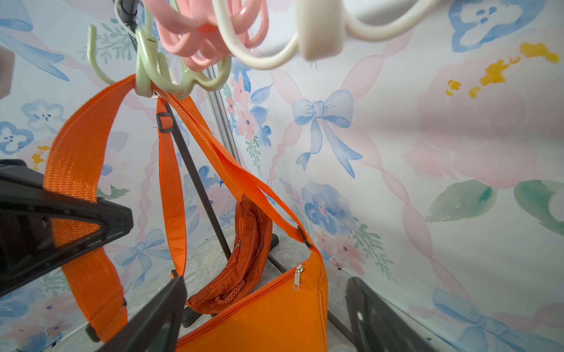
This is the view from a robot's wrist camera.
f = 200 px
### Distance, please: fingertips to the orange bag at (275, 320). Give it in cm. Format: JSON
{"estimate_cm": 22.7}

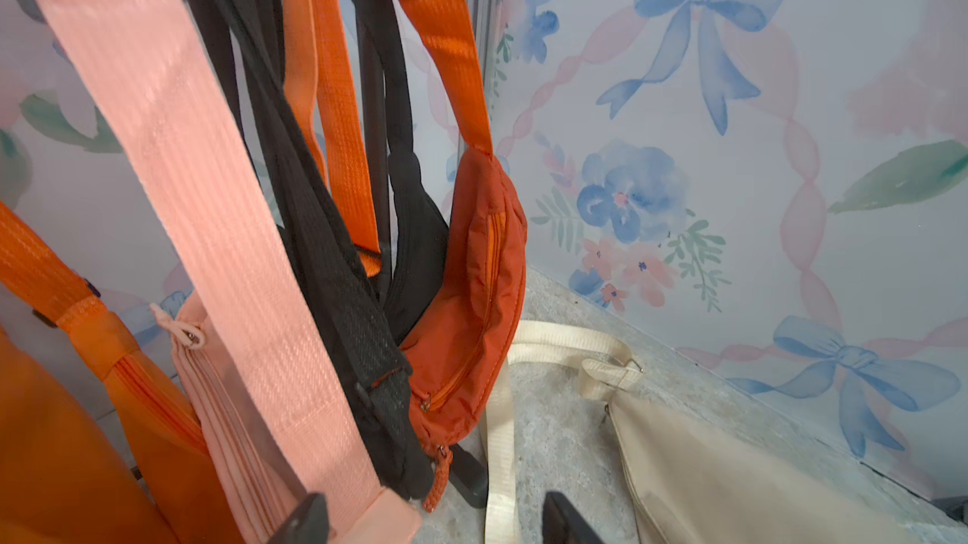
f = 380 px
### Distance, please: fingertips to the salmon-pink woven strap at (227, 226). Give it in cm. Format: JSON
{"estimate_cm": 11.9}

